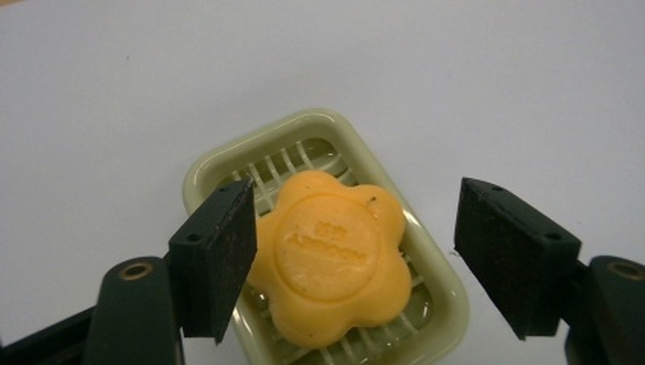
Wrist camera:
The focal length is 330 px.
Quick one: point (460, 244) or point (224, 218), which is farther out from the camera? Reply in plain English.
It's point (460, 244).
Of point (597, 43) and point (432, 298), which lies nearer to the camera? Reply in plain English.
Going with point (432, 298).
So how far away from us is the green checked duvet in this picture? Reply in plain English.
I don't see any green checked duvet in this image.
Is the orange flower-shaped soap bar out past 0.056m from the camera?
yes
